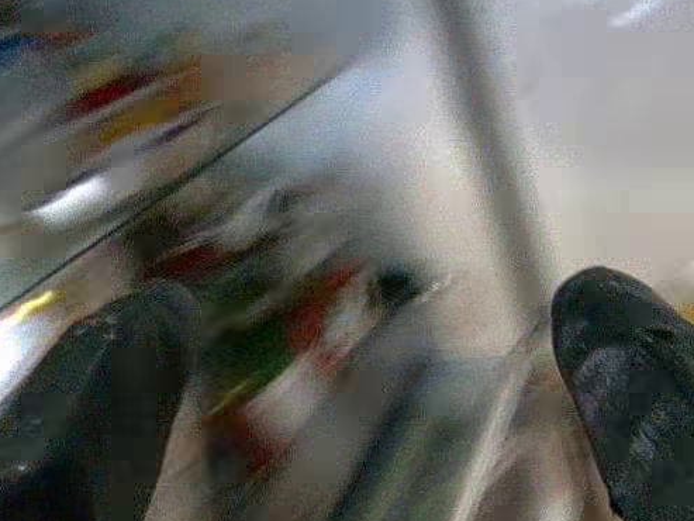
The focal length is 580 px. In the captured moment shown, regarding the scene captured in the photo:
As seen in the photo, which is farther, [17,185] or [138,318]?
[17,185]

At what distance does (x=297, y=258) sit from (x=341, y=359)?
4.49 inches

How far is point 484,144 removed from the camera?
52.7 centimetres

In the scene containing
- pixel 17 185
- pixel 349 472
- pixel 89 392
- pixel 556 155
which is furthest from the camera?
pixel 349 472

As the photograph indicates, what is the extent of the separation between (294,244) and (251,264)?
5.5 cm

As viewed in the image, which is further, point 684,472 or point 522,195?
point 522,195

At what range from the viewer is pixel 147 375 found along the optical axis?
0.266 feet

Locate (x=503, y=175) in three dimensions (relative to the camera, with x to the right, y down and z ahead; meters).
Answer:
(0.144, -0.079, 0.534)

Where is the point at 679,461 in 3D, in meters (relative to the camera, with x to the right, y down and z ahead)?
(0.038, 0.023, 0.065)

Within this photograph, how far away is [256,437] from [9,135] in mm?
306

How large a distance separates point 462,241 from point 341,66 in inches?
8.44

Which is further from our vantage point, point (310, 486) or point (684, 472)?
point (310, 486)

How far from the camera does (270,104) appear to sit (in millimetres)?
492

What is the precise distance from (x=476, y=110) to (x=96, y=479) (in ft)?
1.628

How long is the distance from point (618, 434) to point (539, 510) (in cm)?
75.6

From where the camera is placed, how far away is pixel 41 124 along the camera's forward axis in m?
0.387

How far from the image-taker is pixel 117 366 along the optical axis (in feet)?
0.233

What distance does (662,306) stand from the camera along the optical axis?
0.082 m

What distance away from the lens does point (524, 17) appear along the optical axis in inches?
17.59

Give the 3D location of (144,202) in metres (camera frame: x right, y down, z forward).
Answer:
(-0.148, -0.042, 0.413)

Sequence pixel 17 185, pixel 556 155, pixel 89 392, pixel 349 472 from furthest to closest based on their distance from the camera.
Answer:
pixel 349 472, pixel 556 155, pixel 17 185, pixel 89 392

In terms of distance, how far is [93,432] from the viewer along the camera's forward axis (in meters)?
0.064

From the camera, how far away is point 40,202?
403 millimetres
